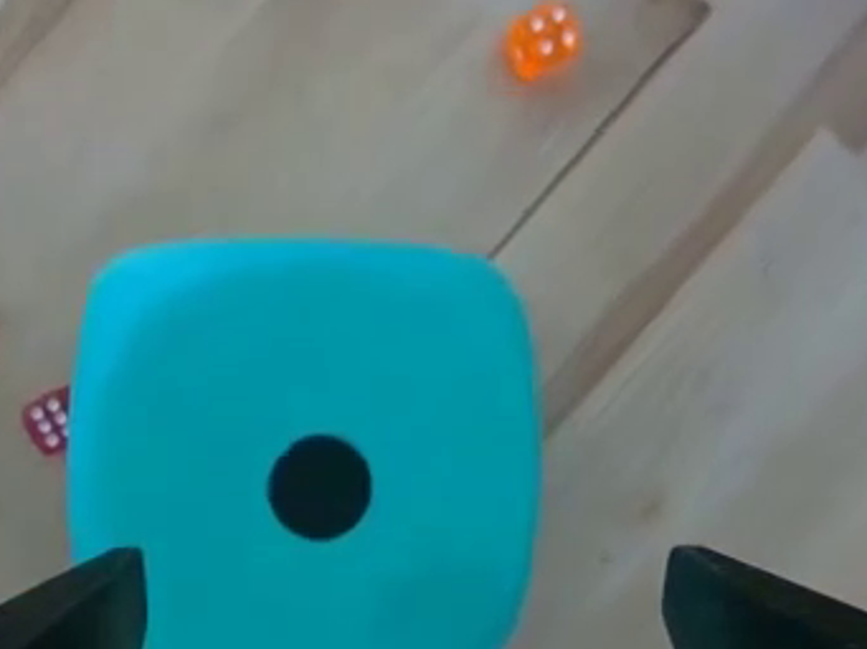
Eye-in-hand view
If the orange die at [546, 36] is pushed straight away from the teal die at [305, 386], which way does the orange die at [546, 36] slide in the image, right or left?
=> right
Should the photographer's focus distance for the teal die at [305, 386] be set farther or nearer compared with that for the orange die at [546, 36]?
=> nearer
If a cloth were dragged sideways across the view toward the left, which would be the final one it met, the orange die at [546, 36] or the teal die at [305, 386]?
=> the teal die
